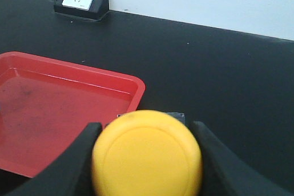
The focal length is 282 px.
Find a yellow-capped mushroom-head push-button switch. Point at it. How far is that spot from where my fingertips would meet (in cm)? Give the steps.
Where the fingertips would meet: at (144, 143), depth ≈ 12.0 cm
Yellow-capped mushroom-head push-button switch: at (146, 170), depth ≈ 8.6 cm
Ahead = object depth - fingertip depth = 8.6 - 12.0 = -3.4 cm
Right of the fingertips ≈ 0.0 cm
Down from the fingertips ≈ 0.0 cm
Straight-line distance = √(ahead² + right² + down²) = √((-3.4)² + 0.0² + 0.0²) = 3.4 cm
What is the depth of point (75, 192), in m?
0.07
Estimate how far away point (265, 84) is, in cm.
63.1
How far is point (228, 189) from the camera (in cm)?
6.9
